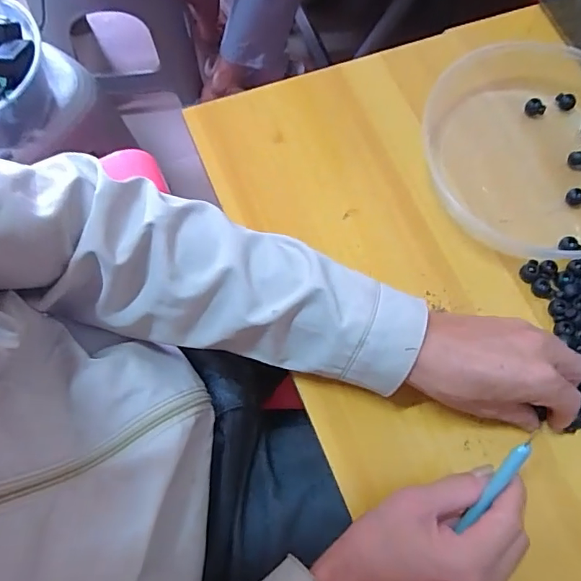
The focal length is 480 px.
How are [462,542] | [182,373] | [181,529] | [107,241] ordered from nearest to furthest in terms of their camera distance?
[462,542]
[107,241]
[181,529]
[182,373]

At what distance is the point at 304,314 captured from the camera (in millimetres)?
328

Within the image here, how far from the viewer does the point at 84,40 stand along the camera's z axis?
4.202ft

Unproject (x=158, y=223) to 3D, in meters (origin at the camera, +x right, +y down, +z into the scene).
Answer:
(-0.083, -0.041, 0.312)

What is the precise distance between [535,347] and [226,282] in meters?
0.213

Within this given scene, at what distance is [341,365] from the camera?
33.7 centimetres

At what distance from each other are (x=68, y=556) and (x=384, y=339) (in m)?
0.229

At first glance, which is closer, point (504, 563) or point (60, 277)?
point (504, 563)

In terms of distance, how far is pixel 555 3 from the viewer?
1.816ft

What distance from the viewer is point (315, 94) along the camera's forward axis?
50.8 centimetres

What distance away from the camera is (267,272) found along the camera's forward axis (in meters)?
0.332

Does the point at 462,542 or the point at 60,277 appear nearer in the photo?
the point at 462,542

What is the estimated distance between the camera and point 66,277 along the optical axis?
31.3cm

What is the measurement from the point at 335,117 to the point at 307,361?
0.859 feet

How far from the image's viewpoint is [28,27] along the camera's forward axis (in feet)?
2.412

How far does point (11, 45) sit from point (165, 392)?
0.604 meters

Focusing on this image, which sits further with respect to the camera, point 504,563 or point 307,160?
point 307,160

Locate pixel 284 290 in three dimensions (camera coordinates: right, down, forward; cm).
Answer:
(-0.4, 0.2, 32.8)

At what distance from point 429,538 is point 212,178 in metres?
0.362

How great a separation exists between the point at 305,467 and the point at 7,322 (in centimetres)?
29.0

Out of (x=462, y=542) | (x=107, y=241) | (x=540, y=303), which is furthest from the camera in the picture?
(x=540, y=303)

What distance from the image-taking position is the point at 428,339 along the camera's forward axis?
0.325 meters

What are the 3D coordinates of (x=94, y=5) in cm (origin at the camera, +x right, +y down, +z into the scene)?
(-34.9, -50.3, 91.8)
